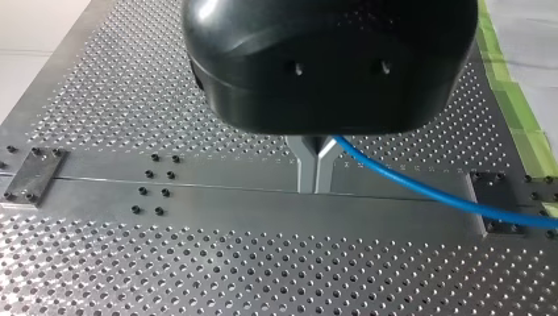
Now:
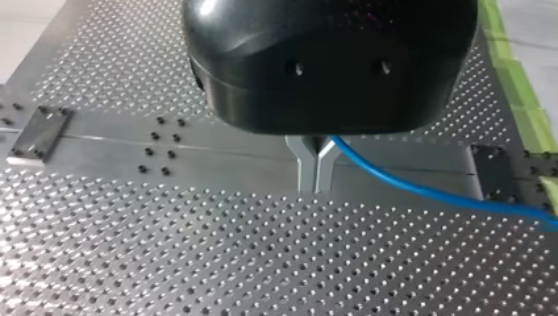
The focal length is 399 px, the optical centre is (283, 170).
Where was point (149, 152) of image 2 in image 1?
[143, 191]
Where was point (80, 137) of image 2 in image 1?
[75, 179]
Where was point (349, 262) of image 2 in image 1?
[348, 302]
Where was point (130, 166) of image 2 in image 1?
[124, 207]
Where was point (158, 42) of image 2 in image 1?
[154, 77]
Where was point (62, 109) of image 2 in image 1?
[57, 150]
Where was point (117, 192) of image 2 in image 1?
[110, 236]
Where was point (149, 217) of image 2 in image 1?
[142, 261]
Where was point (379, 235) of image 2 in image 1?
[379, 271]
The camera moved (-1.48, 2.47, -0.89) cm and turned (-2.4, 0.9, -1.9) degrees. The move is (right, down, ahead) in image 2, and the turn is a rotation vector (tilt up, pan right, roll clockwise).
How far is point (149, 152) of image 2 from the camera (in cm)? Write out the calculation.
Same point in image 1: (143, 191)
Lens distortion: small
With the camera's turn undone = (143, 191) rotated by (2.4, -0.9, 1.9) degrees = (136, 170)
Disparity in y = 170 − 152 = 18 px
Pixels from centre = 170 − 170 = 0 px
Depth = (focal length × move down − pixels from centre × move ahead) / disparity = (399 × 2.47 − 0 × (-0.89)) / 18 = (985.53 − 0) / 18 = 985.53 / 18 = 54.8 cm
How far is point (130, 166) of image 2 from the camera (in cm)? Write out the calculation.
Same point in image 1: (124, 207)
Lens distortion: small
With the camera's turn undone = (124, 207) rotated by (2.4, -0.9, 1.9) degrees = (116, 185)
Disparity in y = 185 − 166 = 19 px
Pixels from centre = 185 − 170 = 15 px
Depth = (focal length × move down − pixels from centre × move ahead) / disparity = (399 × 2.47 − 15 × (-0.89)) / 19 = (985.53 − (-13.35)) / 19 = 998.88 / 19 = 52.6 cm
